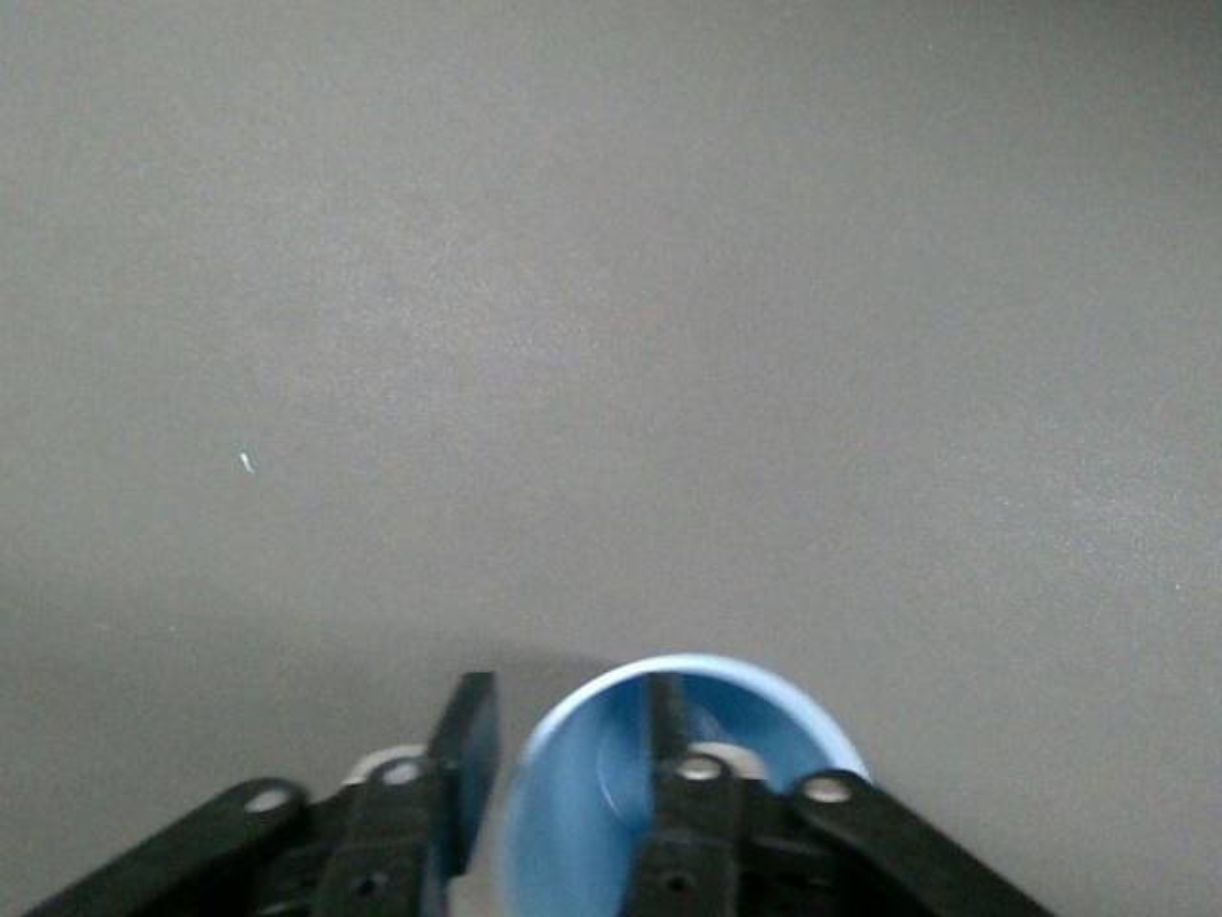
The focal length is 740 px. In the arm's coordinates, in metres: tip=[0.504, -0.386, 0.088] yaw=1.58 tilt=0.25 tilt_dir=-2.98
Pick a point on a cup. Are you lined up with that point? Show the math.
Cup: pixel (594, 824)
Going straight down, the gripper lands at: (584, 717)
Error right in the image ≈ 0.002 m
Error up in the image ≈ -0.027 m
Image right, in the arm's axes = (cos(yaw), sin(yaw)) = (cos(1.58), sin(1.58)) = (-0.009, 1.000)
Image up, in the arm's axes = (-sin(yaw), cos(yaw)) = (-1.000, -0.009)
Move = error right * image right + error up * image up = 0.002 * (-0.009, 1.000) + (-0.027) * (-1.000, -0.009) = (0.027, 0.002) m
New position = tip + move = (0.504, -0.386) + (0.027, 0.002) = (0.531, -0.384) m
Length of the move = sqrt(0.027^2 + 0.002^2) = 0.027 m
Lined up (within 0.02 m)? 0.027 >= 0.02, so no
